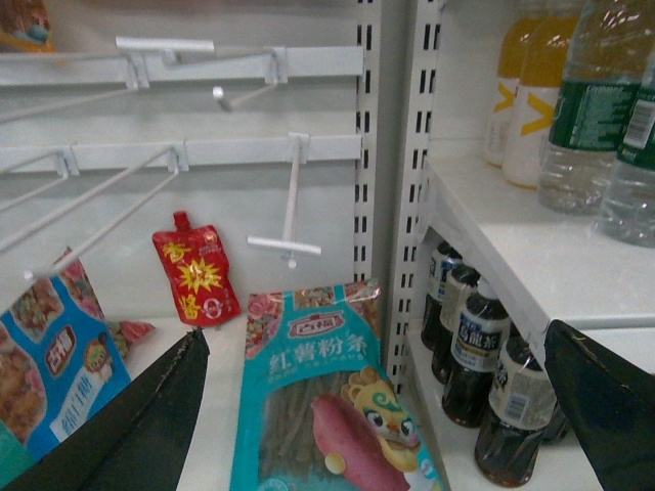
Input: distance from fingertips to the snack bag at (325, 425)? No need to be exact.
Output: Around 34cm
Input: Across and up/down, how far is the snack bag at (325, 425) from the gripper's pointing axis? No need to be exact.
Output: Left 2cm and down 29cm
